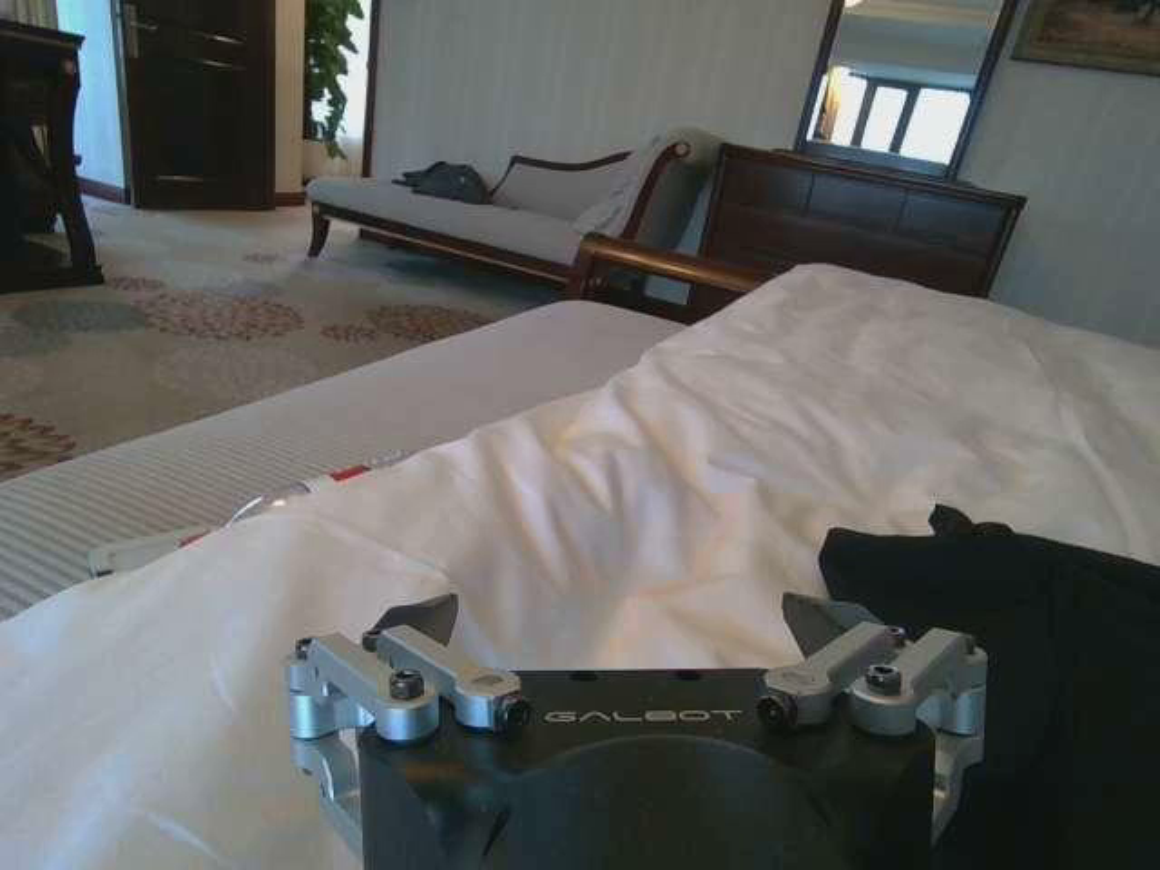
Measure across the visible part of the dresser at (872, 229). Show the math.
True size ≈ 108.0 cm
Edges: (710, 200), (1001, 253)
Apparent size = √((1001 - 710)² + (253 - 200)²) = 296 px
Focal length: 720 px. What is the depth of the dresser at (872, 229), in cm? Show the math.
Depth = focal length × true size / apparent size = 720 × 108.0 / 296 = 262.7 cm
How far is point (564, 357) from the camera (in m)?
1.204
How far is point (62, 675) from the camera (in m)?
0.204
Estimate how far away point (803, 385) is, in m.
0.632
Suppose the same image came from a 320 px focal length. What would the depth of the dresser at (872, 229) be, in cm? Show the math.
Depth = focal length × true size / apparent size = 320 × 108.0 / 296 = 116.8 cm
